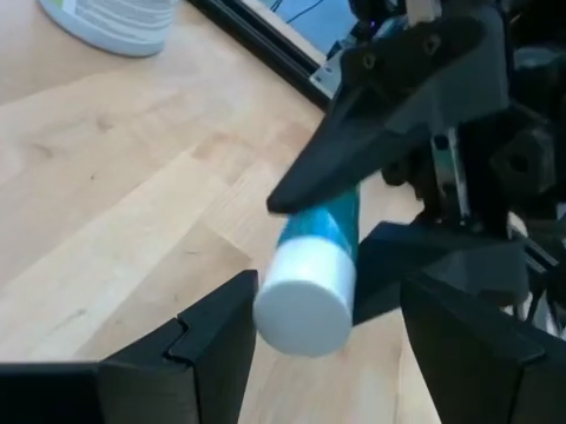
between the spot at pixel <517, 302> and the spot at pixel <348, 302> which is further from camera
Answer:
The spot at pixel <517, 302> lies farther out.
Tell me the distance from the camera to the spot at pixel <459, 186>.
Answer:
About 147 millimetres.
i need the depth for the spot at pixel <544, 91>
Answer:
Depth: 127 millimetres.
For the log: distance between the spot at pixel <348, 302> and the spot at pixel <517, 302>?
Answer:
About 90 millimetres, straight-line.
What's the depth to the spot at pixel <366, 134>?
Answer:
Depth: 106 millimetres.
